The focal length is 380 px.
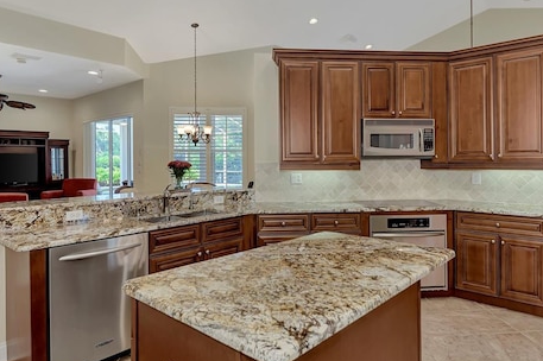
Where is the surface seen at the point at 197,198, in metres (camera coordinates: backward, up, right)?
(-3.76, -0.17, -0.70)

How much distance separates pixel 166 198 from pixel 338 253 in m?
2.11

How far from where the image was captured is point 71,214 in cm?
293

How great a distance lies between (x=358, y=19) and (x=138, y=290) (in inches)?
212

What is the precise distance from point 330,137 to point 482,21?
3.91 m

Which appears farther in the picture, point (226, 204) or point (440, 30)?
point (440, 30)

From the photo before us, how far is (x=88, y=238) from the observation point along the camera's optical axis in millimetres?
2454

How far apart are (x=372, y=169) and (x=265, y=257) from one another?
2.67 metres

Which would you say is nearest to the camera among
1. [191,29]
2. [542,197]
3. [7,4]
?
[542,197]

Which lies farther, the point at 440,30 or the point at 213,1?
the point at 440,30

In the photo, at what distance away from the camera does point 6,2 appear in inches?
183

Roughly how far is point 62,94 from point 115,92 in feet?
6.18

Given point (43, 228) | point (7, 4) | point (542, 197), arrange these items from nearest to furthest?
point (43, 228), point (542, 197), point (7, 4)

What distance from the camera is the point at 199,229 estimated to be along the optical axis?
10.4 feet

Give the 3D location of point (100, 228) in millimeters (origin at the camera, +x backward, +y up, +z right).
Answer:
(-2684, -316, -1145)

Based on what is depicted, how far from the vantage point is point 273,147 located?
4144 mm

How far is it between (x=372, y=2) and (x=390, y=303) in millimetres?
4710

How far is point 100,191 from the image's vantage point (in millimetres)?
8737

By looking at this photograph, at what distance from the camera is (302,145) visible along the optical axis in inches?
151

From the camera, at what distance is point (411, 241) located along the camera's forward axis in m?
3.56

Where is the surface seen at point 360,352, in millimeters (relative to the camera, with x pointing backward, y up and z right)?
(-1376, -610, 322)

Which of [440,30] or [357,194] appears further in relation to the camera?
[440,30]

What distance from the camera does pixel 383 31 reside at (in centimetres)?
604
